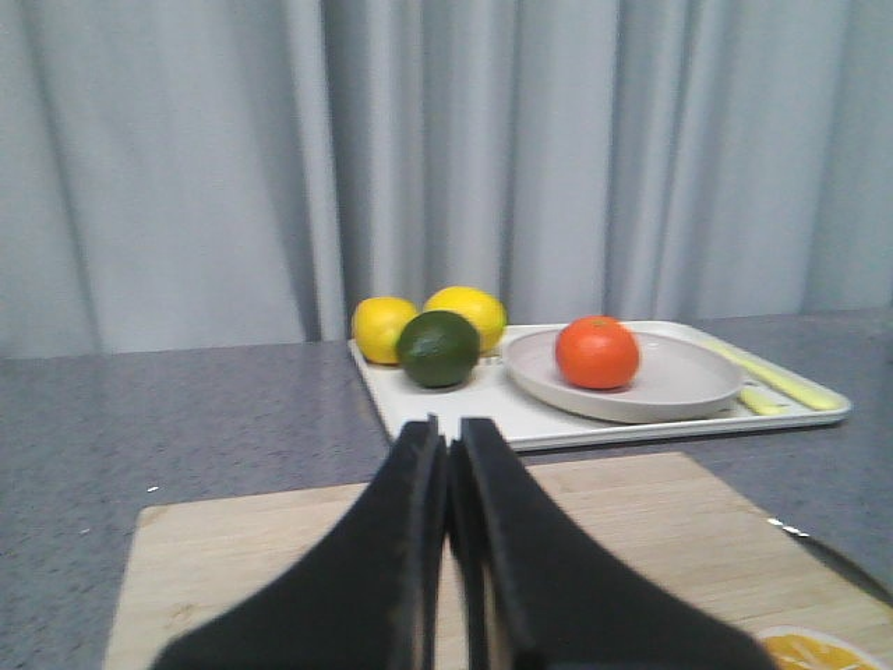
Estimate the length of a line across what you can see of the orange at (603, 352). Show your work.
Real size: about 6.7 cm
Opposite edges: (556, 352), (638, 352)
Size in pixels = 638 - 556 = 82 px
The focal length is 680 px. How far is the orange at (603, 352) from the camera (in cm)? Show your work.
Distance = focal length * real size / size in pixels = 680 * 6.7 / 82 = 55.6 cm
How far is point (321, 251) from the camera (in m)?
0.689
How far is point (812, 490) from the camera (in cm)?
44.4
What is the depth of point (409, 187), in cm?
72.3
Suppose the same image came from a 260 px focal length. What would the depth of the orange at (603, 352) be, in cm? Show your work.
Distance = focal length * real size / size in pixels = 260 * 6.7 / 82 = 21.2 cm
